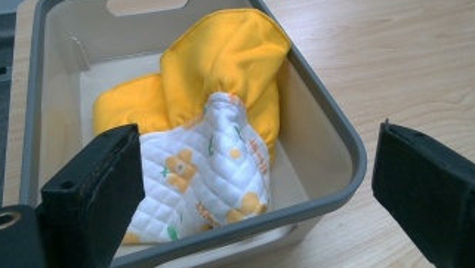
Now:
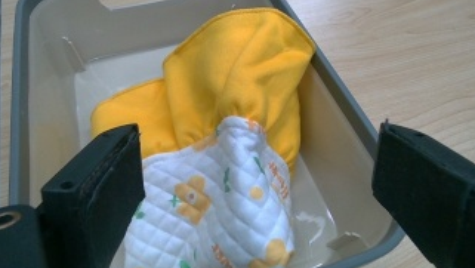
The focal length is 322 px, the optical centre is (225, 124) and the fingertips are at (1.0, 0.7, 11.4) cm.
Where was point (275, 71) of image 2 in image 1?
[255, 59]
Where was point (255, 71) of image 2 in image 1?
[237, 57]
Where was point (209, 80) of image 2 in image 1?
[198, 67]
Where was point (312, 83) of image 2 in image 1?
[290, 77]
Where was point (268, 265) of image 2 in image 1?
[243, 213]
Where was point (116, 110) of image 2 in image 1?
[116, 99]
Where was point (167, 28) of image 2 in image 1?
[165, 36]
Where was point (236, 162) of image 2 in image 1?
[218, 129]
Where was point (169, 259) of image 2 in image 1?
[158, 224]
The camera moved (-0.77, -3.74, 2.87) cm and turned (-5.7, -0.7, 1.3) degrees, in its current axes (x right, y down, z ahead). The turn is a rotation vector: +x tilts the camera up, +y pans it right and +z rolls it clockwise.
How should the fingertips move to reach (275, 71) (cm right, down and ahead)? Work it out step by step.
Same point in image 1: (255, 59)
Lens distortion: small
With the camera's turn undone = (255, 59) rotated by (5.7, 0.7, -1.3) degrees = (258, 24)
Disparity in y = 24 - 71 = -47 px
Pixels from centre = 24 - 124 = -100 px
Depth = (focal length × move down - pixels from centre × move ahead) / disparity = (322 × (-3.74) - (-100) × 2.87) / (-47) = (-1204.28 - (-287)) / (-47) = -917.28 / (-47) = 19.5 cm
Right of the camera = (x - centre x) × depth / focal length = (275 - 225) × 19.5 / 322 = 3.0 cm
Down from the camera = (y - centre y) × depth / focal length = (71 - 124) × 19.5 / 322 = -3.2 cm
Offset = (right, down, depth) - fingertips = (3.0, -3.2, 19.5) - (1.0, 0.7, 11.4) = (2.0, -3.9, 8.1) cm
Would closing now pinch that exact spot? no
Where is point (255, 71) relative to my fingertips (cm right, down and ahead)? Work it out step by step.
Same point in image 1: (237, 57)
Lens distortion: small
With the camera's turn undone = (237, 57) rotated by (5.7, 0.7, -1.3) degrees = (239, 22)
Disparity in y = 22 - 71 = -49 px
Pixels from centre = 22 - 124 = -102 px
Depth = (focal length × move down - pixels from centre × move ahead) / disparity = (322 × (-3.74) - (-102) × 2.87) / (-49) = (-1204.28 - (-292.74)) / (-49) = -911.54 / (-49) = 18.6 cm
Right of the camera = (x - centre x) × depth / focal length = (255 - 225) × 18.6 / 322 = 1.7 cm
Down from the camera = (y - centre y) × depth / focal length = (71 - 124) × 18.6 / 322 = -3.1 cm
Offset = (right, down, depth) - fingertips = (1.7, -3.1, 18.6) - (1.0, 0.7, 11.4) = (0.7, -3.8, 7.2) cm
Would closing now pinch that exact spot? no
